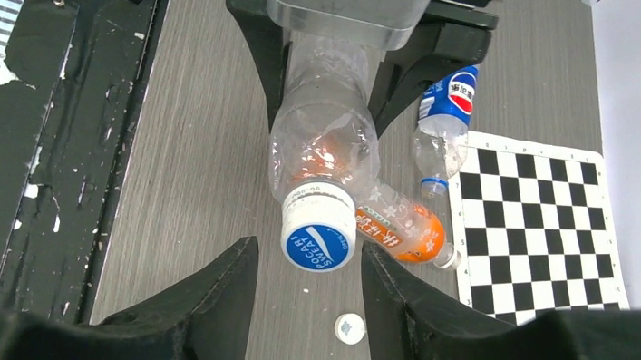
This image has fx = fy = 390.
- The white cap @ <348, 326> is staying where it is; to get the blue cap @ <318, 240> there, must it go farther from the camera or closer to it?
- Farther
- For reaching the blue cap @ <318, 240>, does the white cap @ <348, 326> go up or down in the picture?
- Up
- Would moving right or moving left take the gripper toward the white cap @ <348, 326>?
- Right
